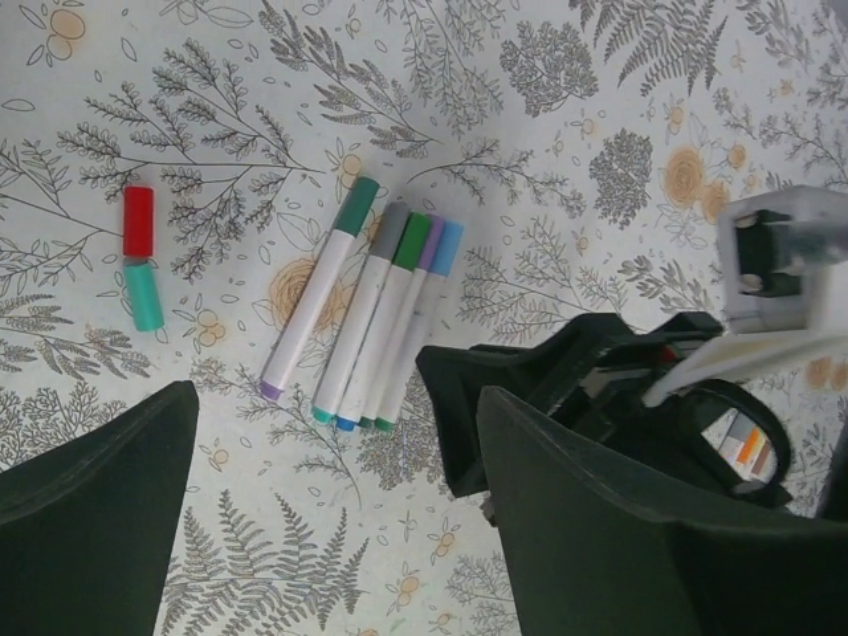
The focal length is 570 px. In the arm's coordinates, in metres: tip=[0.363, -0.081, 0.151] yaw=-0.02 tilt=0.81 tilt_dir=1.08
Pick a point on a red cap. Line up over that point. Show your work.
Red cap: pixel (137, 195)
Where the gripper would land: (218, 317)
Error right in the picture ≈ -0.035 m
Error up in the picture ≈ 0.057 m
Picture right, in the arm's axes = (cos(yaw), sin(yaw)) = (cos(-0.02), sin(-0.02)) = (1.000, -0.020)
Picture up, in the arm's axes = (-sin(yaw), cos(yaw)) = (0.020, 1.000)
Move = error right · picture right + error up · picture up = -0.035 · (1.000, -0.020) + 0.057 · (0.020, 1.000) = (-0.034, 0.058) m
New position = tip + move = (0.363, -0.081) + (-0.034, 0.058) = (0.329, -0.023) m
Distance to move = √((-0.034)² + 0.058²) = 0.067 m
Lined up to begin with (within 0.02 m)? 0.067 ≥ 0.02, so no
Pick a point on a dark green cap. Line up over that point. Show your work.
Dark green cap: pixel (363, 192)
Where the gripper would land: (218, 317)
Error right in the picture ≈ 0.074 m
Error up in the picture ≈ 0.060 m
Picture right, in the arm's axes = (cos(yaw), sin(yaw)) = (cos(-0.02), sin(-0.02)) = (1.000, -0.020)
Picture up, in the arm's axes = (-sin(yaw), cos(yaw)) = (0.020, 1.000)
Move = error right · picture right + error up · picture up = 0.074 · (1.000, -0.020) + 0.060 · (0.020, 1.000) = (0.075, 0.059) m
New position = tip + move = (0.363, -0.081) + (0.075, 0.059) = (0.438, -0.022) m
Distance to move = √(0.075² + 0.059²) = 0.095 m
Lined up to begin with (within 0.02 m)? 0.095 ≥ 0.02, so no
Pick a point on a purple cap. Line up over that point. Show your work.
Purple cap: pixel (433, 217)
Where the gripper would land: (218, 317)
Error right in the picture ≈ 0.115 m
Error up in the picture ≈ 0.048 m
Picture right, in the arm's axes = (cos(yaw), sin(yaw)) = (cos(-0.02), sin(-0.02)) = (1.000, -0.020)
Picture up, in the arm's axes = (-sin(yaw), cos(yaw)) = (0.020, 1.000)
Move = error right · picture right + error up · picture up = 0.115 · (1.000, -0.020) + 0.048 · (0.020, 1.000) = (0.116, 0.046) m
New position = tip + move = (0.363, -0.081) + (0.116, 0.046) = (0.479, -0.035) m
Distance to move = √(0.116² + 0.046²) = 0.125 m
Lined up to begin with (within 0.02 m)? 0.125 ≥ 0.02, so no
